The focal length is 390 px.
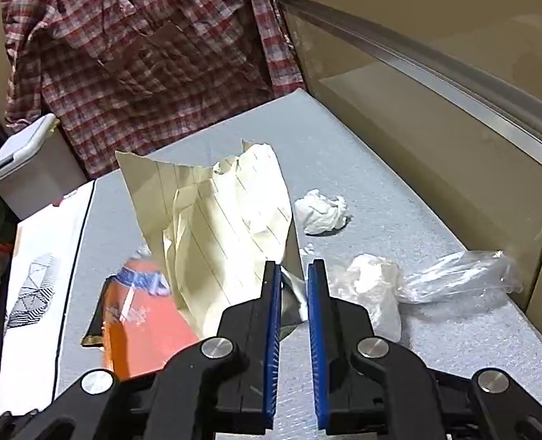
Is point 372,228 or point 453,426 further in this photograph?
point 372,228

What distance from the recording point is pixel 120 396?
0.227ft

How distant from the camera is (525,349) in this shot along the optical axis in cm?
20.9

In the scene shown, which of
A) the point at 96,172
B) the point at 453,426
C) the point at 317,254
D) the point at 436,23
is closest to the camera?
the point at 453,426

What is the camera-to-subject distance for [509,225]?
23.5 cm

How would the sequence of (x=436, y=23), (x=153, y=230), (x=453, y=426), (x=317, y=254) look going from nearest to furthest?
1. (x=453, y=426)
2. (x=153, y=230)
3. (x=436, y=23)
4. (x=317, y=254)

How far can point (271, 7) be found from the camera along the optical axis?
2.015ft

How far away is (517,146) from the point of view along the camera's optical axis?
0.633ft

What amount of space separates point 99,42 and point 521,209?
39.12 inches

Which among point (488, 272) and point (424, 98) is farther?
point (424, 98)

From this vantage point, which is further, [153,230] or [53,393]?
[53,393]

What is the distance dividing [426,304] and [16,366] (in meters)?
0.410

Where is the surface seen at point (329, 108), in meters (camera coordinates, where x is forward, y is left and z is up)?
(0.583, -0.090, 0.172)

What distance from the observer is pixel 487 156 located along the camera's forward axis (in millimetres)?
232

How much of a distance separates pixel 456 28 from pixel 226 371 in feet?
0.749

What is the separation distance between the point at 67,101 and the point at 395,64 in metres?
0.941

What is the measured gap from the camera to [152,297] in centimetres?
34.2

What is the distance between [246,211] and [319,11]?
38.5 cm

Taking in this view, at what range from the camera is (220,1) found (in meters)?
0.651

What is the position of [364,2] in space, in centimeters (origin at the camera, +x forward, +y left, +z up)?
(30.5, -8.3, 19.4)

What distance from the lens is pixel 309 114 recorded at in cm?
51.7

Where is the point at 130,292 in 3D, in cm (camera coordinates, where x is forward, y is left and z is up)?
(35.7, 13.6, -7.2)

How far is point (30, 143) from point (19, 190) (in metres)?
0.129
